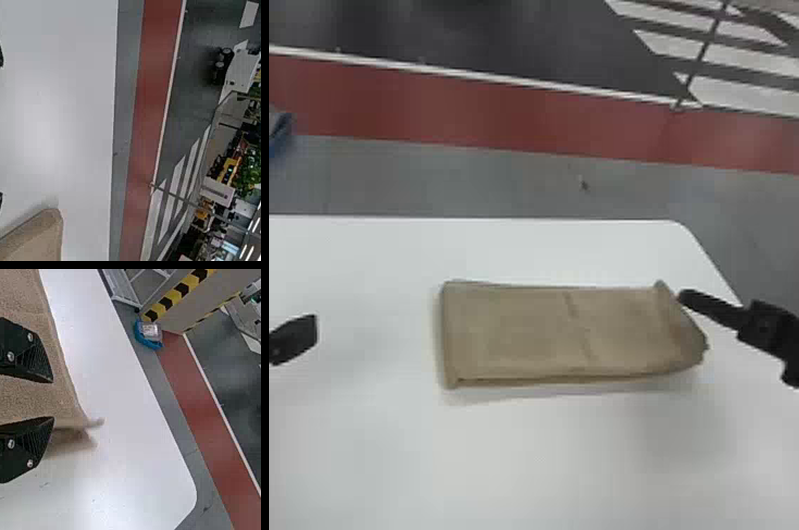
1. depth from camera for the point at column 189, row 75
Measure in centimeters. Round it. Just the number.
365
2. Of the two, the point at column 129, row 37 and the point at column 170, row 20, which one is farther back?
point at column 170, row 20
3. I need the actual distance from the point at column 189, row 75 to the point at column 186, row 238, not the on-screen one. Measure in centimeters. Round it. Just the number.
737
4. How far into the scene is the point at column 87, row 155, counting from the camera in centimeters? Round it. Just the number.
44
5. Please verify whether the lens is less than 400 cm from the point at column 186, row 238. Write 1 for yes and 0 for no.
0
